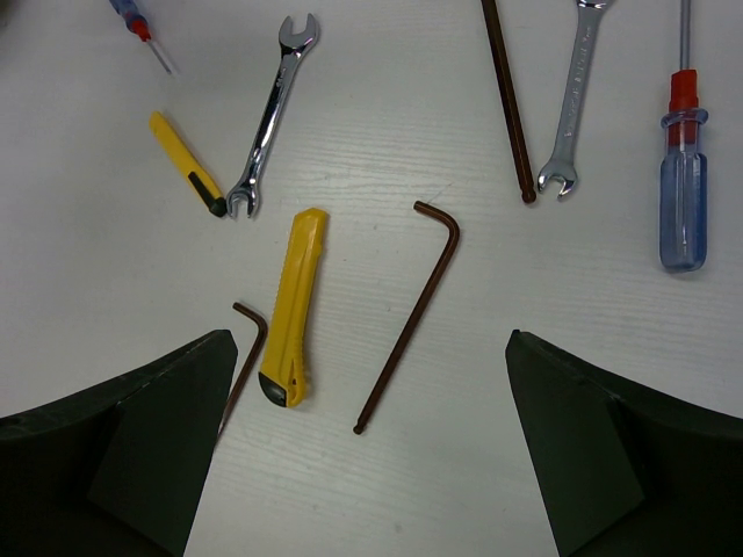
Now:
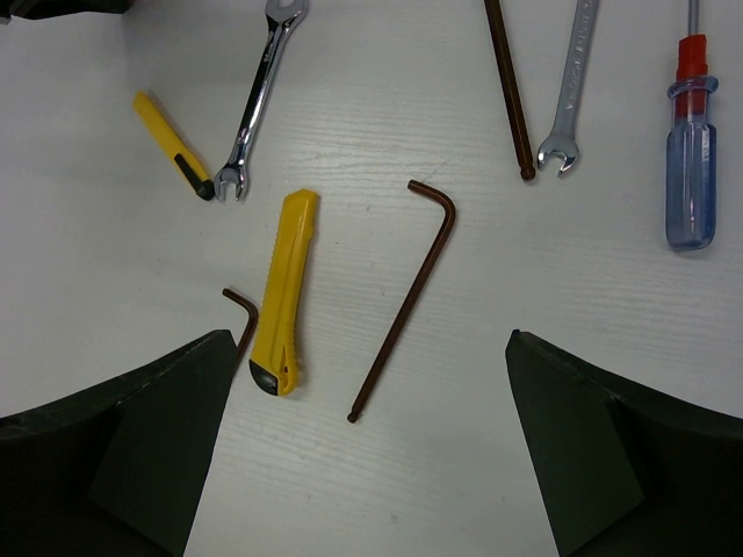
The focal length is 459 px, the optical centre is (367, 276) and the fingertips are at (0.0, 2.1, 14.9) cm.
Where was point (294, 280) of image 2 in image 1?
[303, 295]
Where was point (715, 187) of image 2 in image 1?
[706, 213]
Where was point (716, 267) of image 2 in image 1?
[708, 288]
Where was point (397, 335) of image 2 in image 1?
[402, 350]
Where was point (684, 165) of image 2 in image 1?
[677, 192]
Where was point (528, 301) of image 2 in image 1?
[529, 318]
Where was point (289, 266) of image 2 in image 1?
[298, 282]
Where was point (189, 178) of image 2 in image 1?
[203, 195]
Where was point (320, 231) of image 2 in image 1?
[329, 248]
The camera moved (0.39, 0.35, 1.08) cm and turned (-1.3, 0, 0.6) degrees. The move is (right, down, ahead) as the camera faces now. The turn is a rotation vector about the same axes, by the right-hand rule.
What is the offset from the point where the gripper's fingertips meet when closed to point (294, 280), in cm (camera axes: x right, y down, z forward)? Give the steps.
Match in image 1: (303, 295)
Lens distortion: small
Corrected for the turn = (303, 295) rotated by (1.3, 0, -0.6) degrees = (303, 285)
Disparity in x = 303 - 294 = 9 px, too small to triangulate
Depth ≈ 27.8 cm
Right of the camera = (x - centre x) × depth / focal length = (294 - 367) × 27.8 / 459 = -4.4 cm
Down from the camera = (y - centre y) × depth / focal length = (280 - 276) × 27.8 / 459 = 0.2 cm
From the fingertips = (right, down, depth) - fingertips = (-4.4, 0.2, 27.8) - (0.0, 2.1, 14.9) = (-4.4, -1.9, 12.9) cm
Between the fingers? no
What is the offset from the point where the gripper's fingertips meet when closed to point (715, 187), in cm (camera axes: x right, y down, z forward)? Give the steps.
Match in image 1: (706, 213)
Lens distortion: small
Corrected for the turn = (706, 213) rotated by (1.3, 0, -0.6) degrees = (706, 199)
Disparity in y = 199 - 187 = 12 px
Pixels from centre = 199 - 276 = -77 px
Depth = (focal length × move down - pixels from centre × move ahead) / disparity = (459 × 0.35 - (-77) × 1.08) / 12 = (160.65 - (-83.16)) / 12 = 243.81 / 12 = 20.3 cm
Right of the camera ≈ 15.6 cm
Down from the camera ≈ -4.0 cm
From the fingertips = (right, down, depth) - fingertips = (15.6, -4.0, 20.3) - (0.0, 2.1, 14.9) = (15.6, -6.1, 5.4) cm
Between the fingers? no
